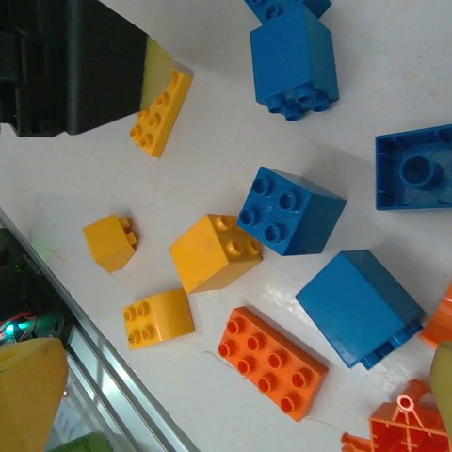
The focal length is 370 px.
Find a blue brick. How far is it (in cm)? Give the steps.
Pixel: (360, 306)
Edges: (328, 265), (393, 349)
Apparent size = √((393 - 328)² + (349 - 265)²) = 106 px
Physical size ≈ 4.6 cm
Distance = focal length · physical size / apparent size = 370 · 4.6 / 106 = 16.1 cm
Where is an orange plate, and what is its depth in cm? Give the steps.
Pixel: (284, 372)
Edges: (225, 330), (314, 396)
Apparent size = √((314 - 225)² + (396 - 330)²) = 111 px
Physical size ≈ 6.1 cm
Distance = focal length · physical size / apparent size = 370 · 6.1 / 111 = 20.3 cm
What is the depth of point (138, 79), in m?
0.177
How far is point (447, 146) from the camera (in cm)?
15.0
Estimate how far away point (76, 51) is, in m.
0.153
